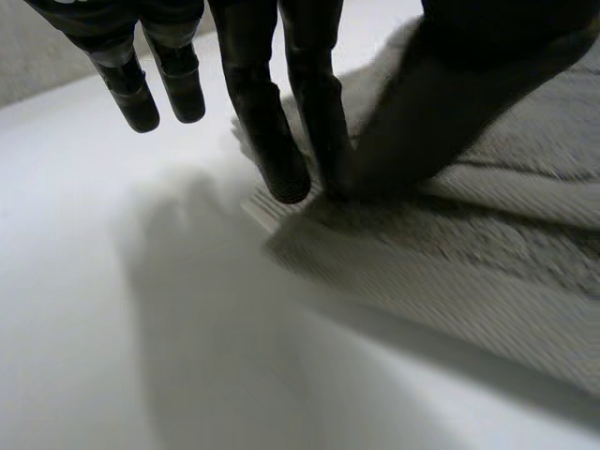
- between the spot at pixel (22, 70) and the spot at pixel (58, 112) which is further from camera
- the spot at pixel (22, 70)
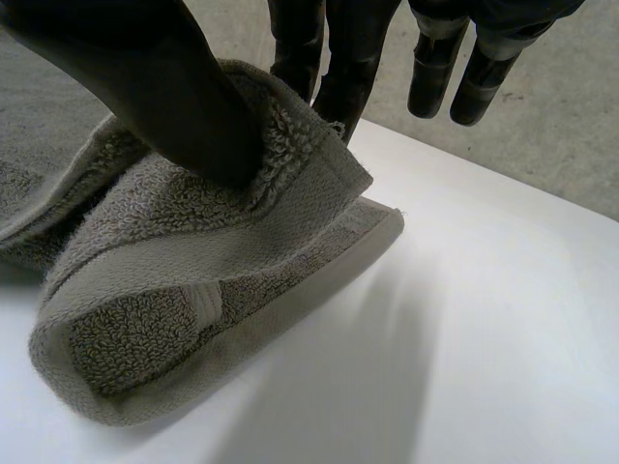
- between the spot at pixel (561, 117) and the spot at pixel (581, 256) which is further from camera
- the spot at pixel (561, 117)
